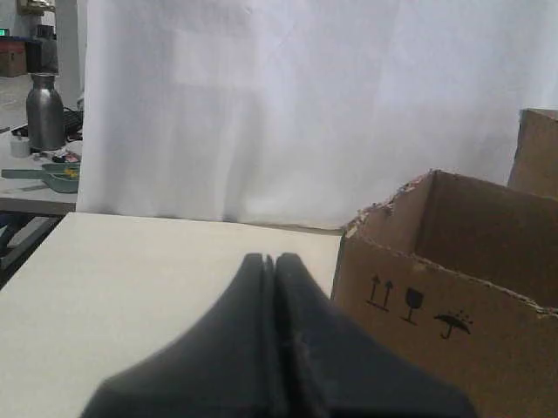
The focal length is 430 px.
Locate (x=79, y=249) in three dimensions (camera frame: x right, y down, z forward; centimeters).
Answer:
(-25.2, 7.7, 55.3)

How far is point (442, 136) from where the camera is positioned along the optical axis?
667 millimetres

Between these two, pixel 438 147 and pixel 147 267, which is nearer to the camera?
pixel 147 267

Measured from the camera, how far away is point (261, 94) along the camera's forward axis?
0.60 metres

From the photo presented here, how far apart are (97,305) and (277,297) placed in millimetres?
417

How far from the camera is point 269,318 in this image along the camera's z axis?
99 mm

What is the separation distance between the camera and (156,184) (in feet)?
2.08

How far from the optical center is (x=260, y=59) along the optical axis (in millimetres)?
587

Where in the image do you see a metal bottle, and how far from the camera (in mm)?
[46,108], 892 mm

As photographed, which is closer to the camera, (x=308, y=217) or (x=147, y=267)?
(x=147, y=267)

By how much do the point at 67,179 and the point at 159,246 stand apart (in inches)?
9.73

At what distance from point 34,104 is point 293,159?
1.914ft

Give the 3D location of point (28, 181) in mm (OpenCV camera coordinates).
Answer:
(-425, -14, 739)

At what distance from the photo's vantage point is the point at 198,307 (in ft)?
1.55

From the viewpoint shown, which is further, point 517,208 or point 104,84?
point 104,84

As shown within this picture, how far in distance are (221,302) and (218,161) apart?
21.62 inches

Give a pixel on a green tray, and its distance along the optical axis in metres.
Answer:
[61, 178], 0.719 metres

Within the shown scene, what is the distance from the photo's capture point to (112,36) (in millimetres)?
549

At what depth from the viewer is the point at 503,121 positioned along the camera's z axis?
667 millimetres
